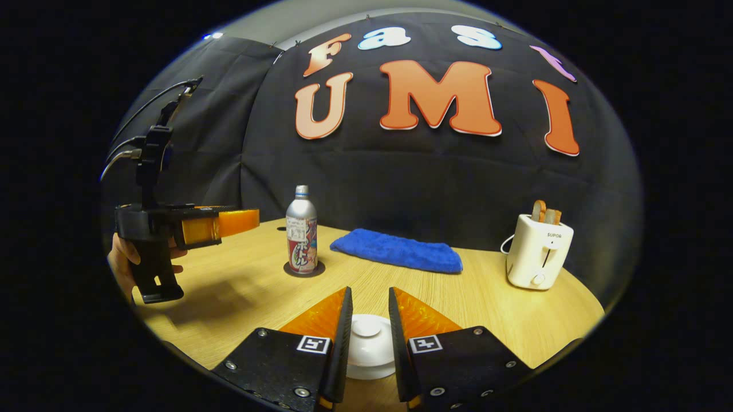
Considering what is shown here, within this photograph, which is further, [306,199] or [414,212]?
[414,212]

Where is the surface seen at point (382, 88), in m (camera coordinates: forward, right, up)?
(0.432, 0.044, 0.417)

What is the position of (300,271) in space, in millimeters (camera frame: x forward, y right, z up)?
(314, -129, -132)

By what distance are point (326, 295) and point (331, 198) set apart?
1.332 feet

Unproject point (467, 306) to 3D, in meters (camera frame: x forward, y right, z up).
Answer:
(0.222, 0.160, -0.175)

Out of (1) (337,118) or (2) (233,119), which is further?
(2) (233,119)

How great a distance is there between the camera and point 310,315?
9.7 cm

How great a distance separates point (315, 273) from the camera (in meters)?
0.32

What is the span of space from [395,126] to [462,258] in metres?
0.44

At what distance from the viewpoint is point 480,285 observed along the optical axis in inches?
11.01

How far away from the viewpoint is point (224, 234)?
16.0 centimetres

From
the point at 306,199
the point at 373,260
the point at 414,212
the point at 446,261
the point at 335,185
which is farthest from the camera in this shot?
the point at 335,185

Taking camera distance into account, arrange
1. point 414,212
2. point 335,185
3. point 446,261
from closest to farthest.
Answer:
point 446,261
point 414,212
point 335,185

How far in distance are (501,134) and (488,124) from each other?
4.5 cm

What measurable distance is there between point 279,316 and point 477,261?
0.45m

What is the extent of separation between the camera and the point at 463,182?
41.5cm

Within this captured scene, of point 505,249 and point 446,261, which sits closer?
point 446,261

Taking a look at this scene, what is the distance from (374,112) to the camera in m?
0.47

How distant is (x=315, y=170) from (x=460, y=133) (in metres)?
0.48

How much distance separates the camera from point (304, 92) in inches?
21.63

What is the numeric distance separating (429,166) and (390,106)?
231mm

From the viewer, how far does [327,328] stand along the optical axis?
0.08 m

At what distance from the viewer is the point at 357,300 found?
25.2cm
